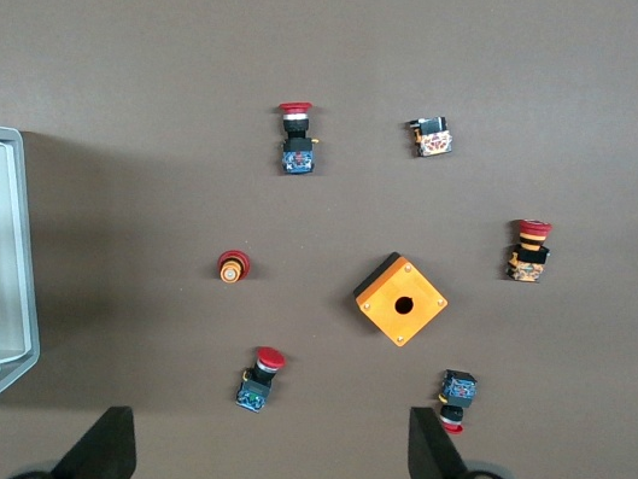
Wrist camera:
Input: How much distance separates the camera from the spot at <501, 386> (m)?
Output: 0.633 m, roughly.
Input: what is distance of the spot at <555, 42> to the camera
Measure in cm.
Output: 56.1 cm or so.
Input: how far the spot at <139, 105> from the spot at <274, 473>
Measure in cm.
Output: I get 50.8 cm.
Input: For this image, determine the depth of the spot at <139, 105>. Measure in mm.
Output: Looks like 538 mm.
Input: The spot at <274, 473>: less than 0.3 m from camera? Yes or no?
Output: no
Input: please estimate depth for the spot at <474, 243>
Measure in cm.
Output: The depth is 59.5 cm.
